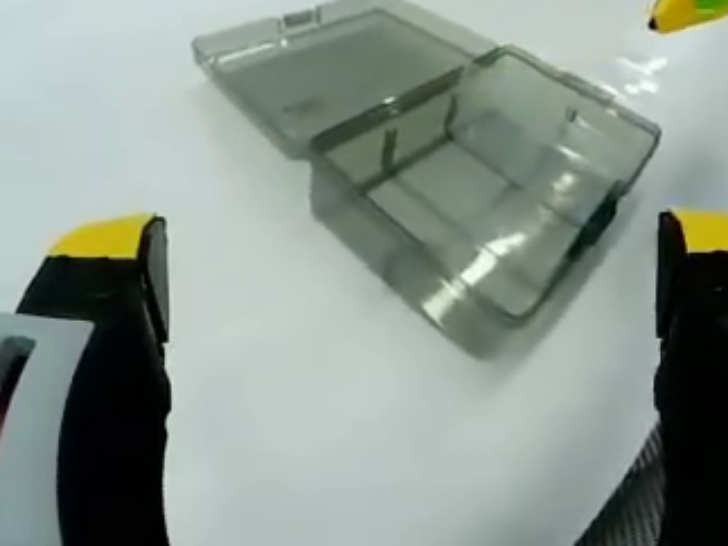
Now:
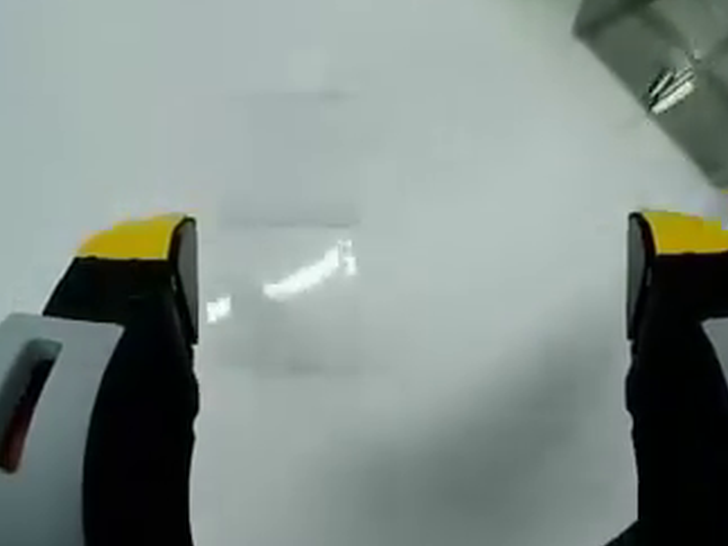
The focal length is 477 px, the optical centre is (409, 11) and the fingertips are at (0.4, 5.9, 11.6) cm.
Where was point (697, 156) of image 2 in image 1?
[455, 330]
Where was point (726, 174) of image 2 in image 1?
[493, 342]
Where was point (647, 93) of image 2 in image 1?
[393, 271]
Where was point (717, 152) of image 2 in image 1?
[483, 320]
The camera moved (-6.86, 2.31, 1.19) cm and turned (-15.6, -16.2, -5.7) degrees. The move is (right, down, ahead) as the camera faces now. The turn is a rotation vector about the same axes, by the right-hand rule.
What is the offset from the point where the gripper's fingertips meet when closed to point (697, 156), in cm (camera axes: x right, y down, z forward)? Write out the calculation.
In image 1: (455, 330)
Lens distortion: too large to triangulate
Depth by eye ≈ 17.6 cm
Right of the camera ≈ 12.8 cm
Down from the camera ≈ 6.5 cm
From the fingertips = (right, down, depth) - fingertips = (12.8, 6.5, 17.6) - (0.4, 5.9, 11.6) = (12.4, 0.6, 6.0) cm
Between the fingers? no
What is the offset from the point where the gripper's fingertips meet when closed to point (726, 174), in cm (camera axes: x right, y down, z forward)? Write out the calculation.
In image 1: (493, 342)
Lens distortion: too large to triangulate
Depth by eye ≈ 16.4 cm
Right of the camera ≈ 13.8 cm
Down from the camera ≈ 7.1 cm
From the fingertips = (right, down, depth) - fingertips = (13.8, 7.1, 16.4) - (0.4, 5.9, 11.6) = (13.4, 1.2, 4.8) cm
Between the fingers? no
